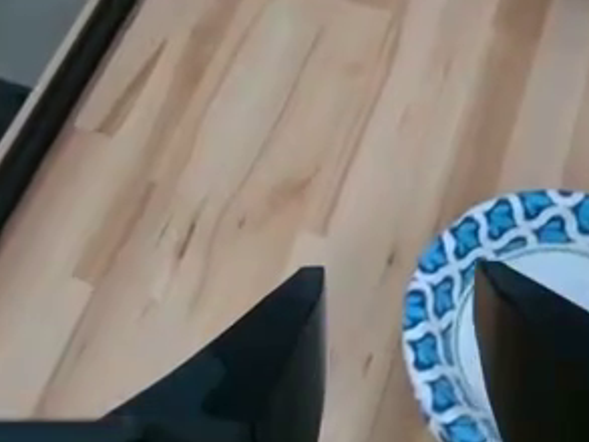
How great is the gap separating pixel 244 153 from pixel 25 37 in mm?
1418

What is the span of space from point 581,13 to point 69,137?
0.451m

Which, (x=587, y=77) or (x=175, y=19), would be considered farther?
(x=175, y=19)

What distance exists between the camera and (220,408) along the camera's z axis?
62 mm

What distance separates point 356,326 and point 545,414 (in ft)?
1.306

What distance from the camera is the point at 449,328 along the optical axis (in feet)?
1.378

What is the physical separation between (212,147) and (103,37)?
15.3 cm

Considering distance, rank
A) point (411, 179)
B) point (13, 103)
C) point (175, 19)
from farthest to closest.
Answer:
point (13, 103), point (175, 19), point (411, 179)

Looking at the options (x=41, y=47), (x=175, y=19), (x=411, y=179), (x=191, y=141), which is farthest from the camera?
(x=41, y=47)

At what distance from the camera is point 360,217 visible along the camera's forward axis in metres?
0.499

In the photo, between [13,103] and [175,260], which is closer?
[175,260]

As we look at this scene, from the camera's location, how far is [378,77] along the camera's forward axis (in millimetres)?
539

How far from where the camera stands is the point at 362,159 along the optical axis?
1.691 ft

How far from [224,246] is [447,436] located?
0.716 ft

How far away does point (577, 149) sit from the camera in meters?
0.492

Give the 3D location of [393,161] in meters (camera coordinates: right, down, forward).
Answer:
(0.078, -0.047, 0.511)

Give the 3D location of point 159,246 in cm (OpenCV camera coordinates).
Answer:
(-10.3, 1.9, 51.4)

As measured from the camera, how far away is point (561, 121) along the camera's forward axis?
502 mm

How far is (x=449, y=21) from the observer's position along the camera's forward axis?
0.549 meters

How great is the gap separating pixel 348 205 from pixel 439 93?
12.3 centimetres

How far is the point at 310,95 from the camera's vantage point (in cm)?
54.2

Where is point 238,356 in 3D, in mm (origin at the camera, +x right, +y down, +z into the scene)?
(-6, 15, 73)

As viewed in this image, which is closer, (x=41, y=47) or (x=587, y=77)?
(x=587, y=77)
